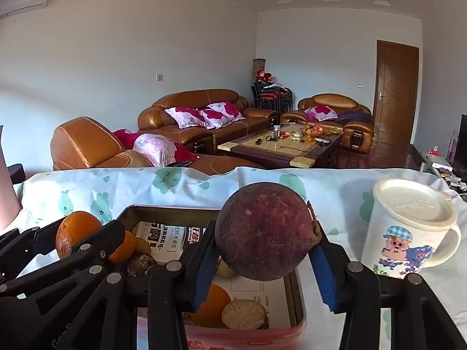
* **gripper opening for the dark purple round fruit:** 47 mm
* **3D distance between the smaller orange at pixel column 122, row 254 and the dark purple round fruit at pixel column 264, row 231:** 171 mm
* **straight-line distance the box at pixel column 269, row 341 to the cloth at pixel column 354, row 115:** 3604 mm
